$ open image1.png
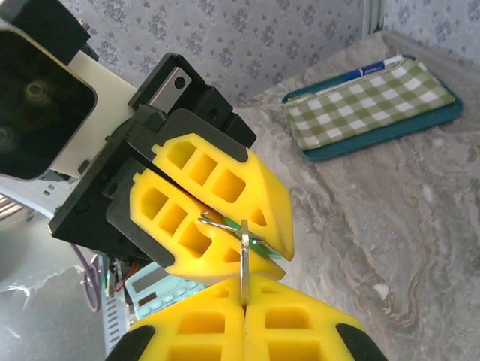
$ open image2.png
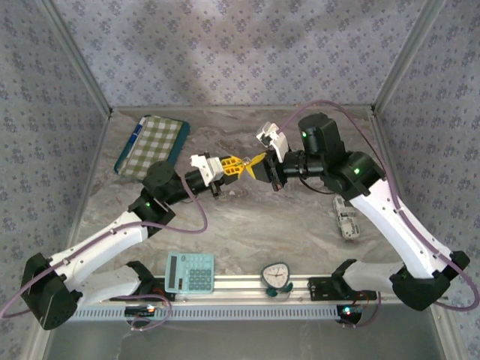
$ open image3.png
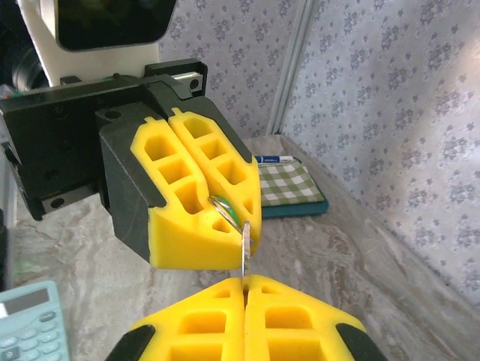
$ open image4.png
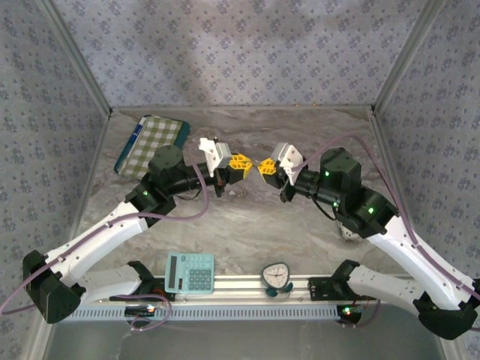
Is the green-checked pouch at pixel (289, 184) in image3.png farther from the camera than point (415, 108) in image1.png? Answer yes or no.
Yes

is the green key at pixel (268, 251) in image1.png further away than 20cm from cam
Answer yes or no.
No

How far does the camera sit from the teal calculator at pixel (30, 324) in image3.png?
About 38.5cm

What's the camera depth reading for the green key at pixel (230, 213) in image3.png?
About 10.9cm

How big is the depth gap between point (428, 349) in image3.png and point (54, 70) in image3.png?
About 35.6cm

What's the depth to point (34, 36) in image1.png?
About 9.1cm

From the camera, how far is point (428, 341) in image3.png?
About 48.7cm

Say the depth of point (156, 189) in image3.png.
About 10.1cm

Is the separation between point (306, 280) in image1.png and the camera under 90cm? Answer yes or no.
Yes

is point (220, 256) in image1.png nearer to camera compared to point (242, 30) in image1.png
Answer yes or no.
Yes

